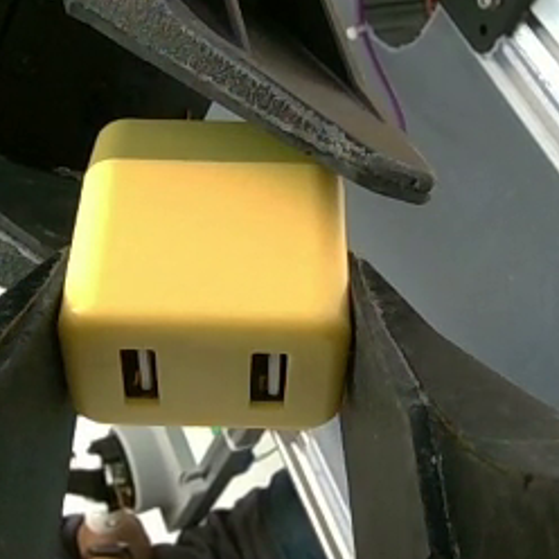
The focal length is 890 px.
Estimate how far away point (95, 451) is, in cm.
103.7
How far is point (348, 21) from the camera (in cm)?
61.6
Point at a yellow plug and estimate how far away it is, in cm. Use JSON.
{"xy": [208, 276], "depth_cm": 12.1}
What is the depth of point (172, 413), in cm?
12.8
